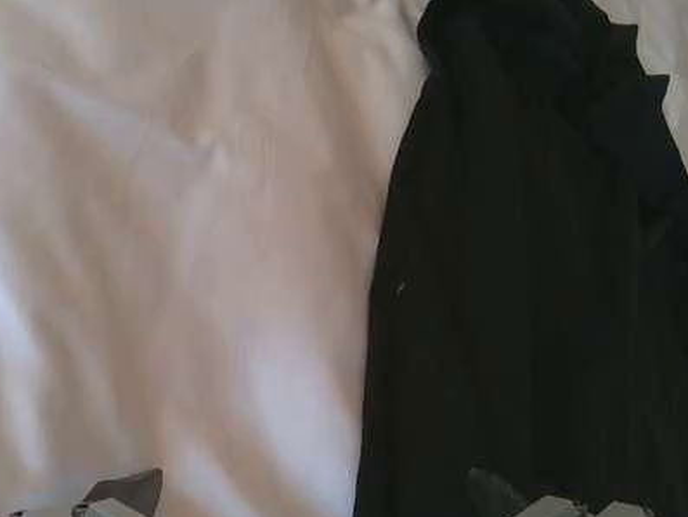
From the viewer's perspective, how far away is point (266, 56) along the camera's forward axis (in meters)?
0.318

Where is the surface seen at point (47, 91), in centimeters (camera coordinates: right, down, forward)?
(-10.2, -5.7, 23.2)

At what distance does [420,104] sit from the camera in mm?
385

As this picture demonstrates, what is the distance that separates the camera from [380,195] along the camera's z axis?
1.107 feet

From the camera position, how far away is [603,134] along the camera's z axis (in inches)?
22.96

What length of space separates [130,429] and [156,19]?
0.552 ft

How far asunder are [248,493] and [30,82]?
0.517 feet

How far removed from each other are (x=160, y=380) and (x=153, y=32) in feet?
0.471

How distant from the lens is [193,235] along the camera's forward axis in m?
0.251

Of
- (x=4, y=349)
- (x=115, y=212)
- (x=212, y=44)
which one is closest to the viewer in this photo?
(x=4, y=349)

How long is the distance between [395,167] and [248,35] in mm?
95

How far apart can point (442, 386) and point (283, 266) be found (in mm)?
84

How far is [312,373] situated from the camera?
0.260 m

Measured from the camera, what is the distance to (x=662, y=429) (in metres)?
0.456

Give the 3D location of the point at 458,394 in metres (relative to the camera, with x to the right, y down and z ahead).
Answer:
(0.048, 0.057, 0.290)

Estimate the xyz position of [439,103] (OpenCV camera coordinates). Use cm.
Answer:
(5.2, -8.5, 39.3)

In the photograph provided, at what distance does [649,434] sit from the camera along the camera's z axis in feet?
1.398

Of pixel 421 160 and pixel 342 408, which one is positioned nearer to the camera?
pixel 342 408

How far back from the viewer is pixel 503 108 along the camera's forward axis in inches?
15.74

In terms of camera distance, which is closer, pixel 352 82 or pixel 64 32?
pixel 64 32

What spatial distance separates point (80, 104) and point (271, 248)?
0.087m

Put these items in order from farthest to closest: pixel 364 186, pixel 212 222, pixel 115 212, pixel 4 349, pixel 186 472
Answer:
pixel 364 186, pixel 212 222, pixel 115 212, pixel 186 472, pixel 4 349

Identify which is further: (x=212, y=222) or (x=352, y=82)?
(x=352, y=82)
